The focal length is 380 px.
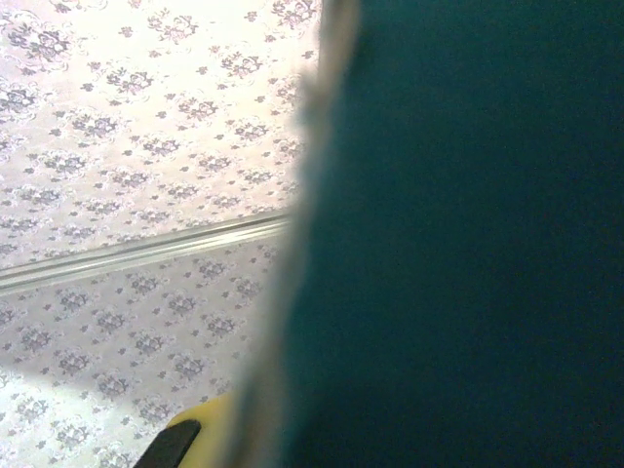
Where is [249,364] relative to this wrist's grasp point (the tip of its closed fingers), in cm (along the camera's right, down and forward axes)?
(-11.4, 19.3, 57.6)

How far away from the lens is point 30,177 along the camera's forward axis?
525 millimetres

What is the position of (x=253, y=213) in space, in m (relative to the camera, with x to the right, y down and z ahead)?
(-0.121, -0.043, 0.764)

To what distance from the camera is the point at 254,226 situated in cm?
77.5

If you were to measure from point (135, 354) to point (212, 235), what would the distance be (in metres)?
0.255

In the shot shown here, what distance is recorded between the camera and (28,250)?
665 mm

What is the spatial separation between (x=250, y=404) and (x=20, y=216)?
68.5 cm

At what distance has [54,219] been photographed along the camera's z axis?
2.015ft

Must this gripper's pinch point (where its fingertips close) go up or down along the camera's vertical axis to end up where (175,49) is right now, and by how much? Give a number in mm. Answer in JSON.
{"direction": "up", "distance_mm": 241}

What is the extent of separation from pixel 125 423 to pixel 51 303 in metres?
0.270

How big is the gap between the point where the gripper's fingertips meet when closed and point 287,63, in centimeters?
45.5

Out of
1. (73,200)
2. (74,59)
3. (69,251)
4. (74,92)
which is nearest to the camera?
(74,59)

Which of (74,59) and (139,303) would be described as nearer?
(74,59)

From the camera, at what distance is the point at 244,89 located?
1.607 feet

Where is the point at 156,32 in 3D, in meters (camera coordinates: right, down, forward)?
(-0.165, -0.213, 0.397)

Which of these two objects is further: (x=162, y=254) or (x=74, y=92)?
(x=162, y=254)

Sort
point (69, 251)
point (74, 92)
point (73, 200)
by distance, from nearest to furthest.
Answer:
point (74, 92) < point (73, 200) < point (69, 251)

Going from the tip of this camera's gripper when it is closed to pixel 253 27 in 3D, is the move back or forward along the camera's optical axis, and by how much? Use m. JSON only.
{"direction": "forward", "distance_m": 0.327}

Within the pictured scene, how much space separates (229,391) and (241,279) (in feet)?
0.668

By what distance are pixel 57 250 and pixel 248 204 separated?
356 mm

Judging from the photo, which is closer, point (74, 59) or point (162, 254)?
point (74, 59)

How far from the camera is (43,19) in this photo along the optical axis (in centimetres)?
36.0

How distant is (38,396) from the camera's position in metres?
0.635

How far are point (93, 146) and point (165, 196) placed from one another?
0.152 meters

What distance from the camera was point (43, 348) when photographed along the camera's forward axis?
669mm

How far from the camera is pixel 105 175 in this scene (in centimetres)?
55.8

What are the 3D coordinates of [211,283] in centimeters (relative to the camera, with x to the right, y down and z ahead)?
(-19.7, 9.4, 73.5)
